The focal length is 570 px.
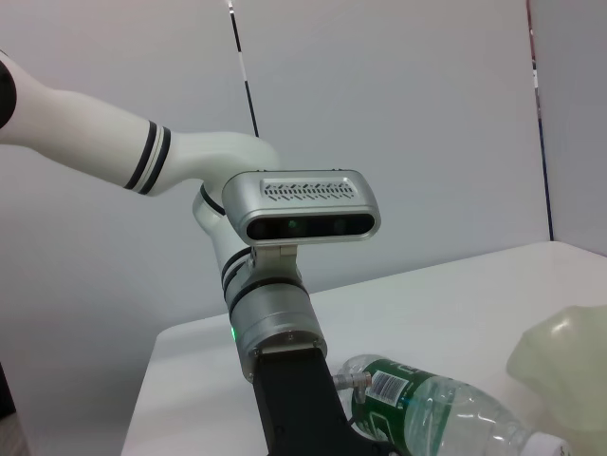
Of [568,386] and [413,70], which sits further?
[413,70]

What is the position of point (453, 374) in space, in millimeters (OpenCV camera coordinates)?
(132, 133, 530)

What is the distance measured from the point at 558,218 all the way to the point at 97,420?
2.397 feet

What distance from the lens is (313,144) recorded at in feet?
2.665

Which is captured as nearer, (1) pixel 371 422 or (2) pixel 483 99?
(1) pixel 371 422

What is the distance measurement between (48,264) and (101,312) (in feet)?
0.312

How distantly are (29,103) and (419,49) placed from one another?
1.791 ft

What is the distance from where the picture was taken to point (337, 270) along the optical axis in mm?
856

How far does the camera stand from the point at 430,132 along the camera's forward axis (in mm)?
821

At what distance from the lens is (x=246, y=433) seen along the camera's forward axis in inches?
19.61

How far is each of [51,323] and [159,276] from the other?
157mm

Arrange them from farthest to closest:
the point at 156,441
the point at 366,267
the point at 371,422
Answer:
the point at 366,267 > the point at 156,441 > the point at 371,422

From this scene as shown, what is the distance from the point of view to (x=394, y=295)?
30.00 inches

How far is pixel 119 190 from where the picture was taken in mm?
792

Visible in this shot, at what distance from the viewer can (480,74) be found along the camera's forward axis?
0.809m

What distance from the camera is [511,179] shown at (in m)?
0.847

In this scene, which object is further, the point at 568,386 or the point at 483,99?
the point at 483,99

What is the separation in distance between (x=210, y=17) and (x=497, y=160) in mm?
448

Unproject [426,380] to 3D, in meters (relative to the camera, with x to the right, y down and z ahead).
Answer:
(0.082, 0.107, 0.407)

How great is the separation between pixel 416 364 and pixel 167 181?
0.295 m

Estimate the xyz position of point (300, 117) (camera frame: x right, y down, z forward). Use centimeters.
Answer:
(-1.4, -15.6, 80.2)

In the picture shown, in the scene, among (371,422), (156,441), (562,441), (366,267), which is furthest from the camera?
(366,267)

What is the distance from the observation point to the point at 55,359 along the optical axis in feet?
2.662
